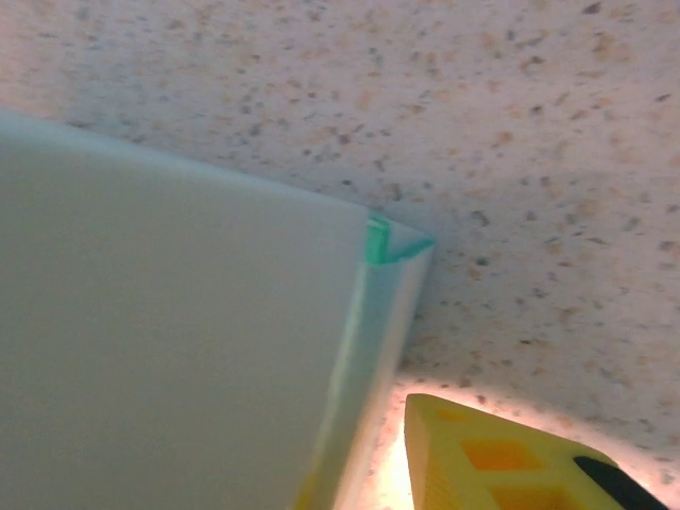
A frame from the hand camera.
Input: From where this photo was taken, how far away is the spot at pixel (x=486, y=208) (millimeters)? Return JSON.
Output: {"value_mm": 100}
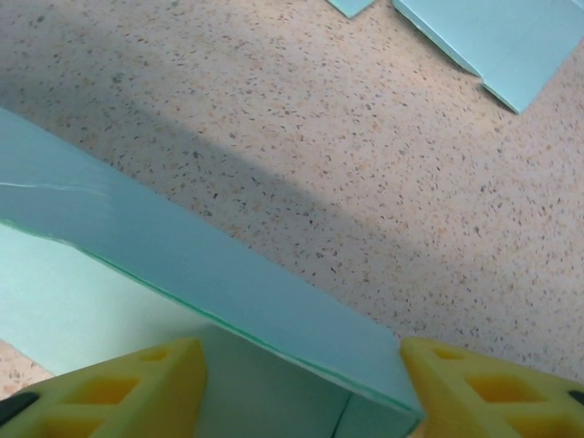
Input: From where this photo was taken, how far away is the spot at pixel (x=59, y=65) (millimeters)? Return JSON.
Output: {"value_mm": 221}
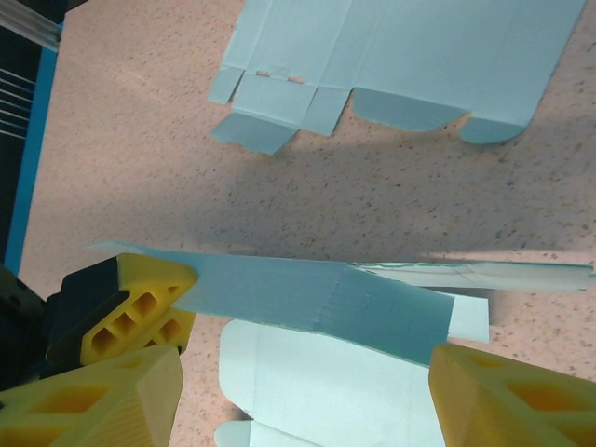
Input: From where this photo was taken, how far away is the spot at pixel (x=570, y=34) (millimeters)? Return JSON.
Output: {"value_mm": 243}
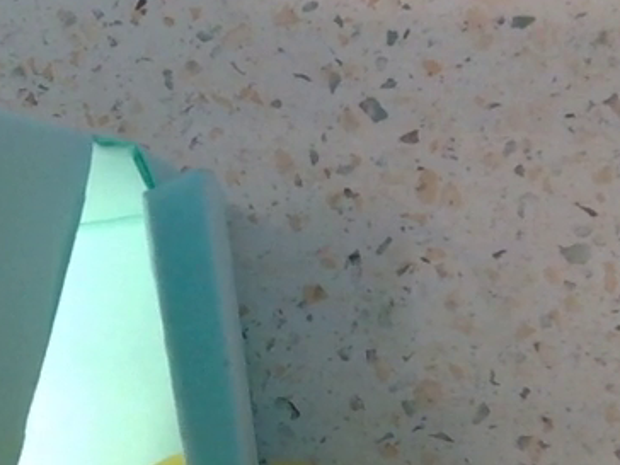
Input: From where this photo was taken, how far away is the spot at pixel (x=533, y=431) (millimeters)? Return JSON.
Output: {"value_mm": 111}
